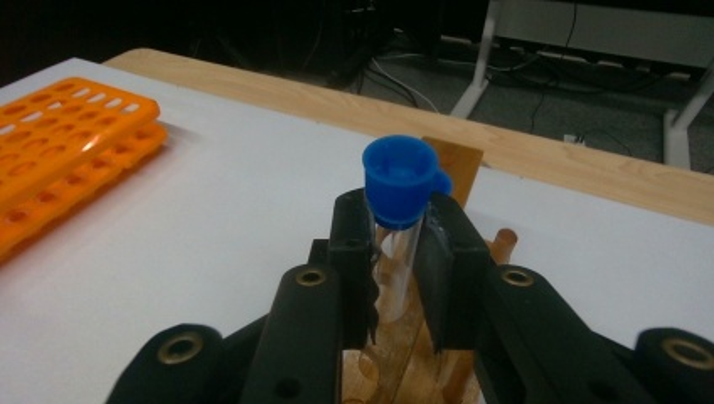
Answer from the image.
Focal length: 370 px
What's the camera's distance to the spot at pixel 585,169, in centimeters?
Looks like 34.1 cm.

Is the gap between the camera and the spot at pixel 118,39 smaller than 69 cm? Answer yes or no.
No.

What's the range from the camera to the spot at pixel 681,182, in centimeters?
It's 32.3 cm away.

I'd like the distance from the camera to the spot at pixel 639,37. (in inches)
Estimated at 50.2 in.

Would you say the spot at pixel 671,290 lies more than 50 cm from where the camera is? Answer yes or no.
No.

